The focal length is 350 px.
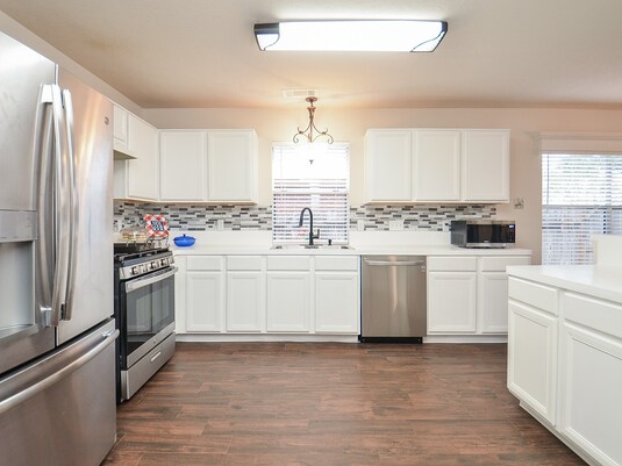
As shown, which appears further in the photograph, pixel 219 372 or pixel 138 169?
pixel 138 169

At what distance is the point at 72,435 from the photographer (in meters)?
1.40

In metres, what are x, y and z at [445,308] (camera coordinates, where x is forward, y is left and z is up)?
(3.40, -1.31, -0.74)

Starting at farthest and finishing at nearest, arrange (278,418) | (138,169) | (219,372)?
(138,169) > (219,372) > (278,418)

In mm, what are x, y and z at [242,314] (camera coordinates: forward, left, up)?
(3379, 671, -793)

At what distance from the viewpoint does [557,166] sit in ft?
13.1

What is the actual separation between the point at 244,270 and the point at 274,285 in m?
0.33

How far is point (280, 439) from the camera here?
1.89 metres

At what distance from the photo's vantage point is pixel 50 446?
1.27 m

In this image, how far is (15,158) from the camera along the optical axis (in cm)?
109

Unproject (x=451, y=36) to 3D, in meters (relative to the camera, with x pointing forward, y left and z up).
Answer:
(2.40, -0.98, 1.36)

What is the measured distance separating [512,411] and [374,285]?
147 cm

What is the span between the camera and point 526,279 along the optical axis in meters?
2.05

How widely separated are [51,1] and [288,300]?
9.12 feet

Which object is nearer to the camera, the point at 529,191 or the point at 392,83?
the point at 392,83

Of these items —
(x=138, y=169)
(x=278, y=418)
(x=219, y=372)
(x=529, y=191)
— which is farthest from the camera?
(x=529, y=191)

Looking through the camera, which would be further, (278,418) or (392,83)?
(392,83)

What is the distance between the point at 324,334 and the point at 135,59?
290 centimetres

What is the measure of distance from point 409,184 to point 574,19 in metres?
1.77

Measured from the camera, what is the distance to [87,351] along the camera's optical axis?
4.87 ft

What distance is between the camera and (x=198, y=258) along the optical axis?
3371 millimetres

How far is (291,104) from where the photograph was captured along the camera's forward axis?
12.3 feet

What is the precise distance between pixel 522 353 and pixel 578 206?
9.36 feet
